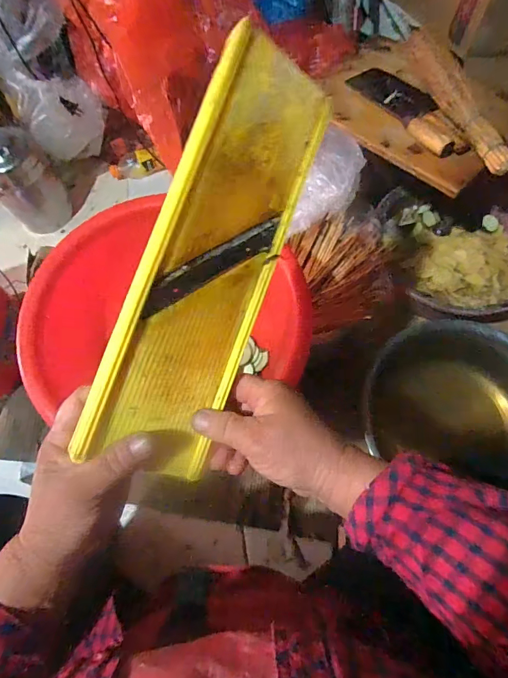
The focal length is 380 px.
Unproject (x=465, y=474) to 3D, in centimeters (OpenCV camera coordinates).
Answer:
(40.4, 25.8, 72.0)

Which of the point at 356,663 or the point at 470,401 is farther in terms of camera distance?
the point at 470,401

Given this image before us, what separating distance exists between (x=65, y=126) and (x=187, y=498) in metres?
0.823

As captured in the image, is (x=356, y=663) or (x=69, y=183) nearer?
(x=356, y=663)

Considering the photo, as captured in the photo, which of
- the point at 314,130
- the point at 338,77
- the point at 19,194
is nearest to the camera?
the point at 314,130

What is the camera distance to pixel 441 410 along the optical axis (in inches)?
29.71

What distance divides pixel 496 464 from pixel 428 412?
14.1 cm

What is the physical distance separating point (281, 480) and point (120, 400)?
129mm

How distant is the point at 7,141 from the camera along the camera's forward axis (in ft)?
2.641

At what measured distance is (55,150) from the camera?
2.855 ft

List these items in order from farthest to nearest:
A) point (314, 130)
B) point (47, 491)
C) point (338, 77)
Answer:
point (338, 77) > point (314, 130) > point (47, 491)

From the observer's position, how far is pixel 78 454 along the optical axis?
10.26 inches

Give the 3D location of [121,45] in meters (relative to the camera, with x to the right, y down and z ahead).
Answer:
(-0.234, -0.519, 0.667)

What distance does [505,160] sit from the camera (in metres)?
0.583

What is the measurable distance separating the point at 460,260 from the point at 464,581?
68.5 cm

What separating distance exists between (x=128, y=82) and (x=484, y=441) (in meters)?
0.944

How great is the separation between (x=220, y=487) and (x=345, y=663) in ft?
1.737

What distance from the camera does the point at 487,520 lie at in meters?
0.242

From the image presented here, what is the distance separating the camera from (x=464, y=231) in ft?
2.635

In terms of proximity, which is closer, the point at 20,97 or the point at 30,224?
the point at 20,97

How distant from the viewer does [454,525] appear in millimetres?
238

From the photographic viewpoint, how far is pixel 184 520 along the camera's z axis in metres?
0.676

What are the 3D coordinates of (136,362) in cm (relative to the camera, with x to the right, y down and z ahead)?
(-8.6, 1.7, 27.5)
